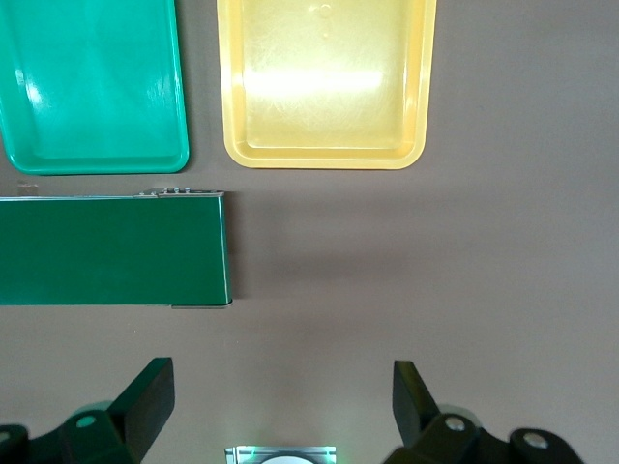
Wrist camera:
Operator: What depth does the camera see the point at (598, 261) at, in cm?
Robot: 55.5cm or so.
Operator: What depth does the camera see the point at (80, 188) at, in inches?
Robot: It's about 21.4in away.
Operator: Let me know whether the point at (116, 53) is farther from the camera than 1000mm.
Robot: No.
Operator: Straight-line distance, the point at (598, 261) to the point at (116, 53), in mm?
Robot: Looks like 746mm.
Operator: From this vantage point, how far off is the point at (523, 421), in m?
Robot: The camera is 0.634m from the point at (523, 421).
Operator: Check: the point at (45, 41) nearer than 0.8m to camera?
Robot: Yes.
